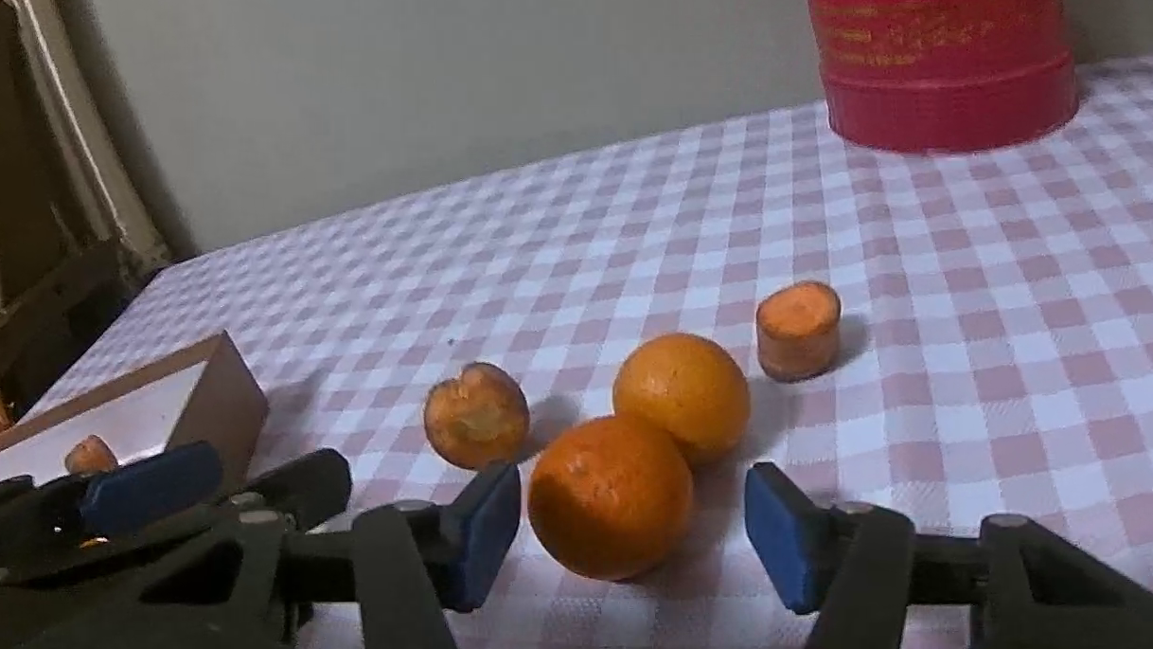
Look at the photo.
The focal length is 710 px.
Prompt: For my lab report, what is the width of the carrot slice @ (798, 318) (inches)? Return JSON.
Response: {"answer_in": 1.0}

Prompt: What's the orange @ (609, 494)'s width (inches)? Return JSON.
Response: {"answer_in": 1.5}

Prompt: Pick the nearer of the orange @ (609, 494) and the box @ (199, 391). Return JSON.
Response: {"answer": "orange"}

